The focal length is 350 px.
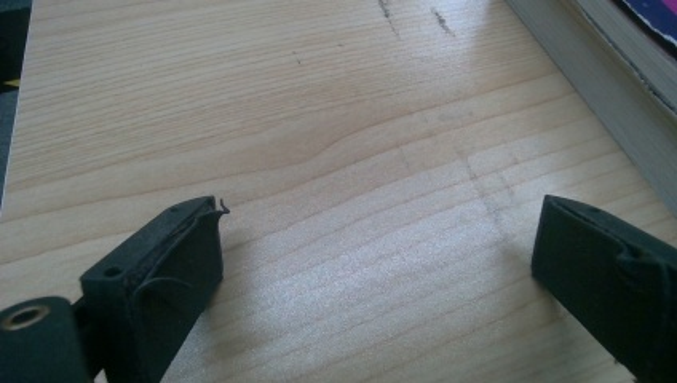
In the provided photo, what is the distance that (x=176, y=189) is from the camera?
0.374 ft

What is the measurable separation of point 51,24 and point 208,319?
0.495ft

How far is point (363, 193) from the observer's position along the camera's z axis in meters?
0.11

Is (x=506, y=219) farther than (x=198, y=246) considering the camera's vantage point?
Yes

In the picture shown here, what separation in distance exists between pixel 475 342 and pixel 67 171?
140 millimetres

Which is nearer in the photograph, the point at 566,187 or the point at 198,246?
the point at 198,246

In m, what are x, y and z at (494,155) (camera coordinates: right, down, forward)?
(0.052, -0.012, 0.117)

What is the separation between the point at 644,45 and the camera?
0.325 feet

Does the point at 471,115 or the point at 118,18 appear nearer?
the point at 471,115

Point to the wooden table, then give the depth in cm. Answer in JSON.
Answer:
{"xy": [320, 120], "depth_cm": 12.5}

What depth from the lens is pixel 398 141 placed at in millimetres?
120

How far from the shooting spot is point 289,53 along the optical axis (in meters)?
0.14

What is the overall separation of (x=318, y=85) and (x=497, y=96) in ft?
0.22

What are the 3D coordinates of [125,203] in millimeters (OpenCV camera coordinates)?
(-70, 4, 112)

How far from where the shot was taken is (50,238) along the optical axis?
0.11 metres

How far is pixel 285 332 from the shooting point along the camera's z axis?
9.4 cm

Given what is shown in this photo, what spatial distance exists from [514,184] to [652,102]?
0.04 metres

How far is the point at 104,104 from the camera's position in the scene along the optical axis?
130mm
